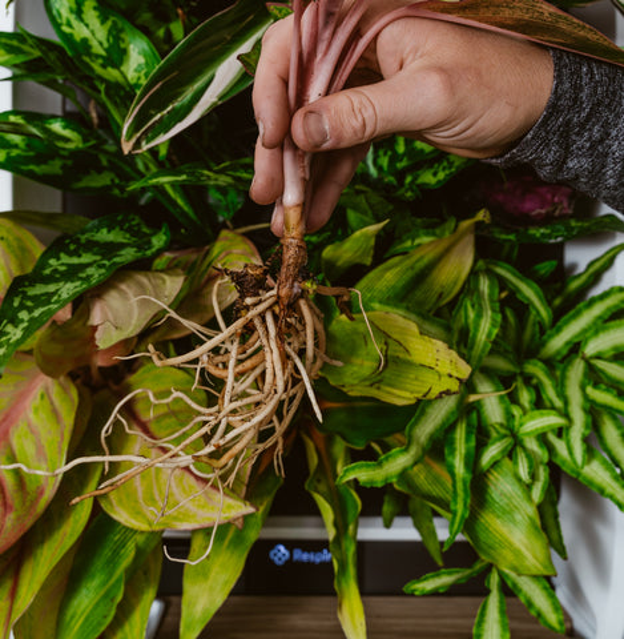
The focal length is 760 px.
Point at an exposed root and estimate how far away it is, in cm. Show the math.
Position in the image: (238, 385)
Edges: (73, 502), (315, 310)
Apparent size = √((315 − 73)² + (502 − 310)²) = 309 px
True size ≈ 13.5 cm
Distance from the camera = focal length × true size / apparent size = 760 × 13.5 / 309 = 33.2 cm
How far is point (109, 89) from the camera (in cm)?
41.9
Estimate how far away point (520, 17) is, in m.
0.294
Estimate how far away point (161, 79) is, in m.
0.356
